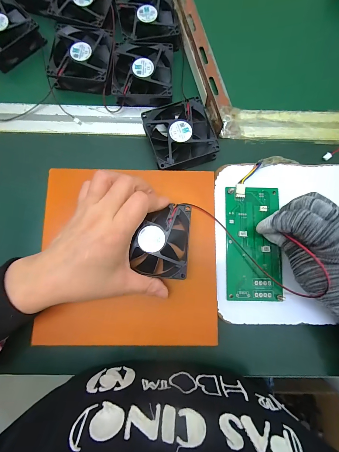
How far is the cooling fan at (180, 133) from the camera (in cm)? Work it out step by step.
Edge pixels: (171, 103), (193, 167)
True size: about 8.7 cm
Size in pixels = sqrt((193 - 171)^2 + (167 - 103)^2) = 68 px
Focal length: about 220 px
Depth = focal length * true size / size in pixels = 220 * 8.7 / 68 = 28.1 cm
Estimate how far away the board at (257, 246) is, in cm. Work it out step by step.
Edge pixels: (253, 188), (254, 300)
True size: about 13.4 cm
Size in pixels = sqrt((254 - 253)^2 + (300 - 188)^2) = 112 px
Depth = focal length * true size / size in pixels = 220 * 13.4 / 112 = 26.3 cm
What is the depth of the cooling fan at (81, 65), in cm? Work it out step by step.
Edge pixels: (79, 27), (79, 92)
True size: about 9.0 cm
Size in pixels = 92 - 27 = 65 px
Depth = focal length * true size / size in pixels = 220 * 9.0 / 65 = 30.5 cm
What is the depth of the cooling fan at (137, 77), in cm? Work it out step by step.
Edge pixels: (142, 43), (142, 106)
True size: about 8.7 cm
Size in pixels = 106 - 43 = 63 px
Depth = focal length * true size / size in pixels = 220 * 8.7 / 63 = 30.4 cm
